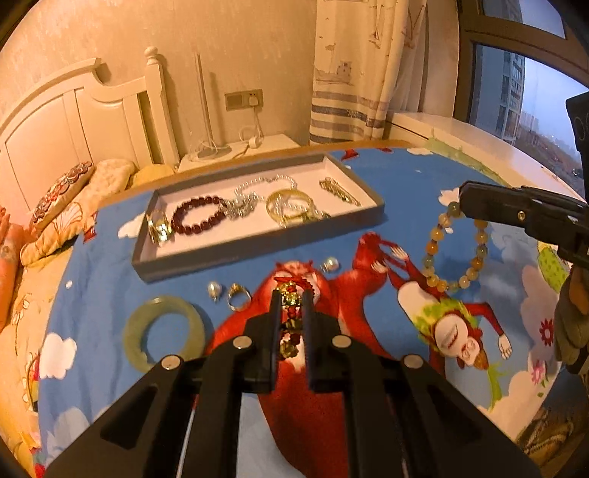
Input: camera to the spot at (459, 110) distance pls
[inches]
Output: 27.0 in
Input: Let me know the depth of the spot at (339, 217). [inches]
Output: 9.7 in
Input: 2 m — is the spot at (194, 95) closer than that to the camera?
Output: yes
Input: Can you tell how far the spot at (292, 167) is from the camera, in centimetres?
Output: 37.5 cm
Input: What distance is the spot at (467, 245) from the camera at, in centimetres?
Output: 24.3 cm
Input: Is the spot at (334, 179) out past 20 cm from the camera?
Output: yes
